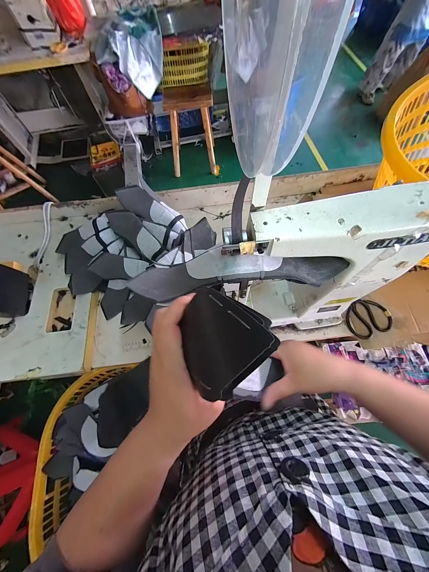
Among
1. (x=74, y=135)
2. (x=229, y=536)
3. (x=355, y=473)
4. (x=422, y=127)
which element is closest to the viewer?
(x=229, y=536)

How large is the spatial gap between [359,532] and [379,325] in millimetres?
554

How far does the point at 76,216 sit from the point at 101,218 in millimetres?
224

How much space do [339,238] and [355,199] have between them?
0.061 meters

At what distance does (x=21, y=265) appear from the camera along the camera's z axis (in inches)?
27.04

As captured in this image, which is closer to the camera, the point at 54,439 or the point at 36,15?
the point at 54,439

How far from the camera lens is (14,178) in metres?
1.836

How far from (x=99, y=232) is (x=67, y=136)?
2111mm

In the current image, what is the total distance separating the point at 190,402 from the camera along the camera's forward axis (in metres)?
0.181

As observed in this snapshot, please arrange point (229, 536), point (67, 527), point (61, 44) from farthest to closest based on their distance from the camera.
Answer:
point (61, 44) → point (67, 527) → point (229, 536)

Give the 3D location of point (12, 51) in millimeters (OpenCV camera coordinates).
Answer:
(-1237, -1436, 1289)

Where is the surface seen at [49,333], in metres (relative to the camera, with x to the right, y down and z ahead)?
(-0.477, 0.136, 0.607)

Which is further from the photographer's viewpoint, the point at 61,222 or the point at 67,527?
the point at 61,222

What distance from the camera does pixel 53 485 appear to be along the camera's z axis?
686mm

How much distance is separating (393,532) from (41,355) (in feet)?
2.475

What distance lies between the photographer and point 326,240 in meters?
0.277

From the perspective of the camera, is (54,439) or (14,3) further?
(14,3)

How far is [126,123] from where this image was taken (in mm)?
1568

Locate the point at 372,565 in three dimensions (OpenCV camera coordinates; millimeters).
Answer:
(102, 181, 136)

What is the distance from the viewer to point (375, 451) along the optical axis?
201 mm

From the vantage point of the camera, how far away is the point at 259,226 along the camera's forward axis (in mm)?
274

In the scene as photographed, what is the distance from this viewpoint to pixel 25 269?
26.98 inches
